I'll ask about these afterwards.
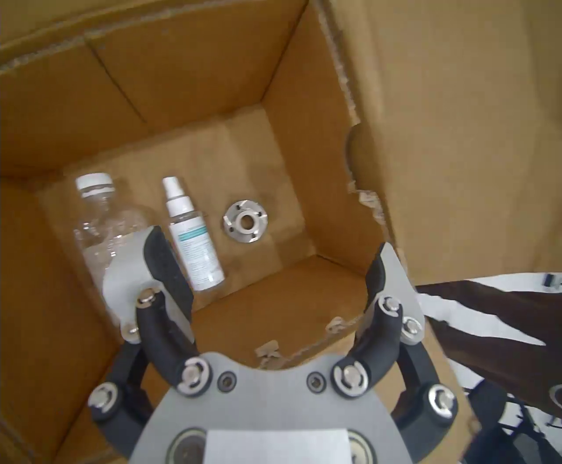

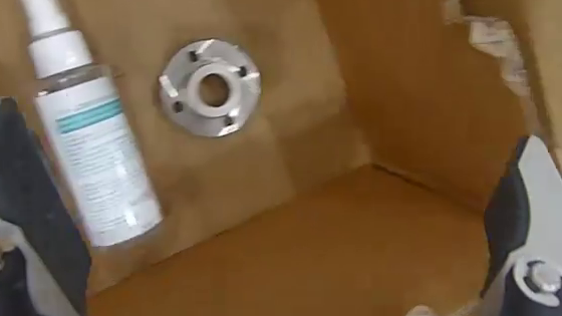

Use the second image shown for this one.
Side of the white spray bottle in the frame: left.
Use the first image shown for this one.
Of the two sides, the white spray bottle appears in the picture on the left.
